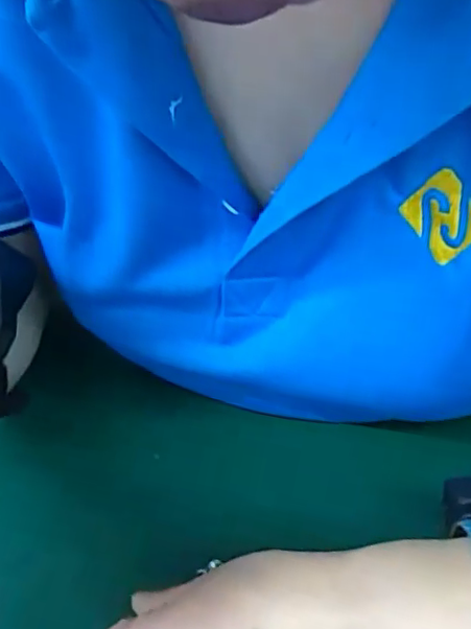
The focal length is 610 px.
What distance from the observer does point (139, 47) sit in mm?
209

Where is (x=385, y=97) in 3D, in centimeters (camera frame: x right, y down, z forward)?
(4.2, -5.7, 19.6)

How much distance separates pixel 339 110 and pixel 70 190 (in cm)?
11.0

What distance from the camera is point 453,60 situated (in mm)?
180

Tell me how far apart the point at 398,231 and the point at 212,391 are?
144 millimetres

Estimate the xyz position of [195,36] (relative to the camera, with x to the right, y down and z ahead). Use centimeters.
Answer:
(-1.3, -8.2, 22.1)

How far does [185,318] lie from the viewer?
11.10 inches

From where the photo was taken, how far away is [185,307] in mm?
277

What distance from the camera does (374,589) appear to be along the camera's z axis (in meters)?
0.16

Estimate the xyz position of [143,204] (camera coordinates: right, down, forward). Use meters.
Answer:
(-0.035, -0.038, 0.247)

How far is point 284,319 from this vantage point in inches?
10.97

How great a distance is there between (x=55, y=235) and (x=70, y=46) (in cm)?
10.8

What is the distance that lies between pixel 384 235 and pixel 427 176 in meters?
0.03

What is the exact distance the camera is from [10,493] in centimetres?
30.1

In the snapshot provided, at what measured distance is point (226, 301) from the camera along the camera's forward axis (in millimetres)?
277

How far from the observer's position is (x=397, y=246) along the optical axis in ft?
0.80
